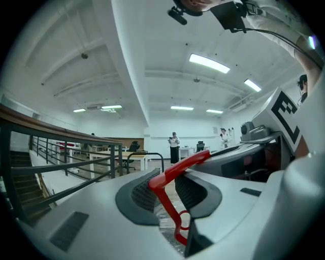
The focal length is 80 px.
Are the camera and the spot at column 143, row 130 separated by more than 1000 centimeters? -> No.
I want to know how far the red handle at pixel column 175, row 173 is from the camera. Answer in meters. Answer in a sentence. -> The red handle at pixel column 175, row 173 has a depth from the camera of 0.085 meters.
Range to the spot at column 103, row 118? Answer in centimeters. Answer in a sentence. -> Measured from the camera, the spot at column 103, row 118 is 464.9 centimeters away.
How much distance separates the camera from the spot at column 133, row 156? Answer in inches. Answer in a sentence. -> From the lens, the spot at column 133, row 156 is about 51.8 inches away.
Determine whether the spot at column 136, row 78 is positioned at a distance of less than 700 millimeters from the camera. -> No.
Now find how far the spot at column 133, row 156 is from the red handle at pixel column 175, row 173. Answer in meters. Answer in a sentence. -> The red handle at pixel column 175, row 173 and the spot at column 133, row 156 sit about 1.435 meters from each other.
